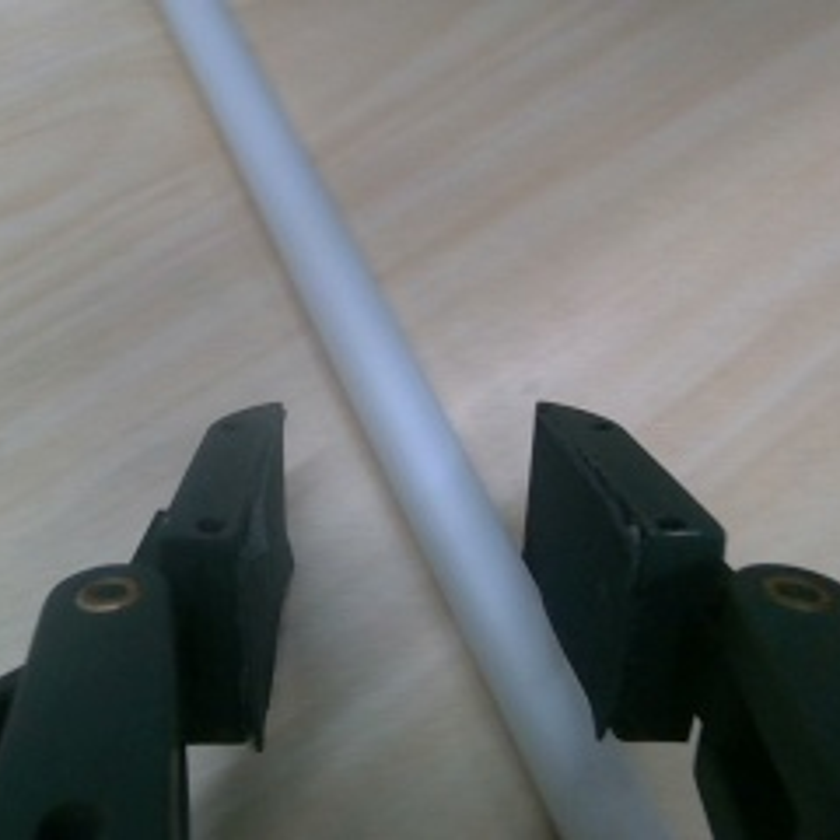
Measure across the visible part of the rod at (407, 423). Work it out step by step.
Real size ≈ 1.3 cm
Edge pixels: (368, 444), (439, 406)
Size in pixels = sqrt((439 - 368)^2 + (444 - 406)^2) = 81 px
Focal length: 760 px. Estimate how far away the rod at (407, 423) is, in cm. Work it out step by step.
Depth = focal length * real size / size in pixels = 760 * 1.3 / 81 = 12.2 cm
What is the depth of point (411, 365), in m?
0.127
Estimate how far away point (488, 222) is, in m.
0.142
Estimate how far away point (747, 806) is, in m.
0.063
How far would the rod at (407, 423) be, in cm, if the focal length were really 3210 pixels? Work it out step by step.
Depth = focal length * real size / size in pixels = 3210 * 1.3 / 81 = 51.5 cm
